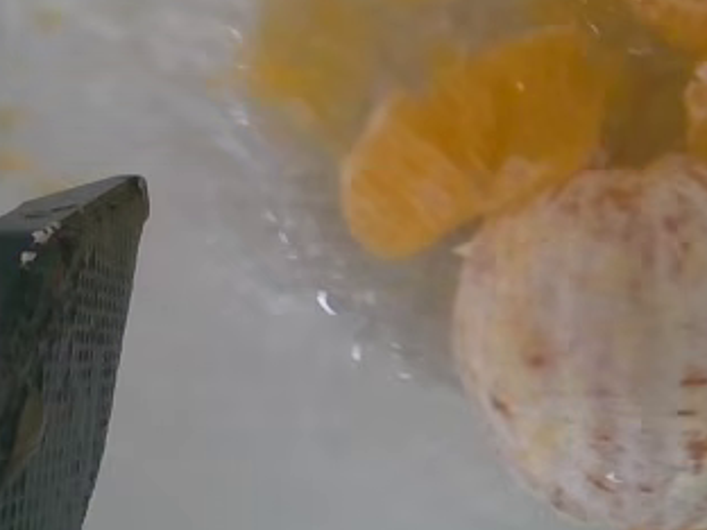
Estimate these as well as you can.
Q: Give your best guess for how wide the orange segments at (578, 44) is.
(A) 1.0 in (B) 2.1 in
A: A
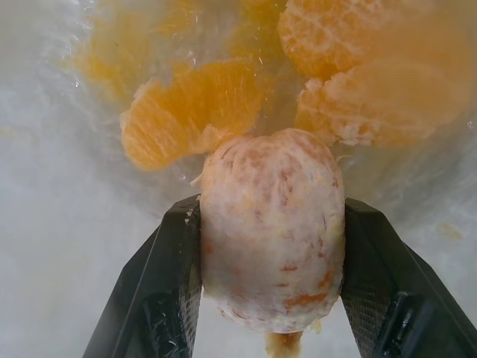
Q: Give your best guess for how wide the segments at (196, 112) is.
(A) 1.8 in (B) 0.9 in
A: B
